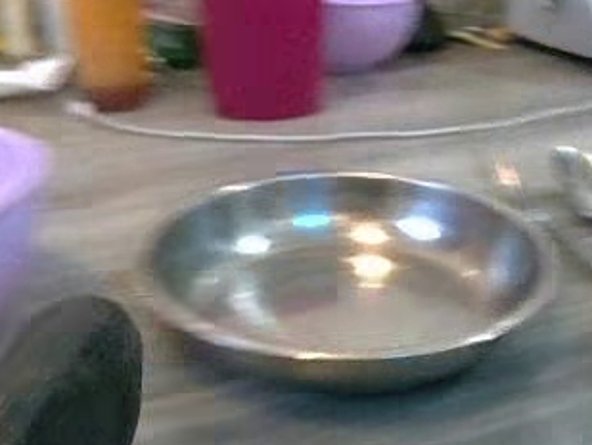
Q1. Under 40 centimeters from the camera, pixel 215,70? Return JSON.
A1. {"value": false}

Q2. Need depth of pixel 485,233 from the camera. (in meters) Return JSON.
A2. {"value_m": 0.33}

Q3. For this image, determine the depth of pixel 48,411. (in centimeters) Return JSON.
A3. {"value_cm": 7}

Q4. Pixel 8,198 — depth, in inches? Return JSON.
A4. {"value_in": 10}

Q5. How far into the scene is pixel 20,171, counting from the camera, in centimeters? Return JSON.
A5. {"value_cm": 30}

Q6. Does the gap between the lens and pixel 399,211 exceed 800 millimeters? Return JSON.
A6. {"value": false}

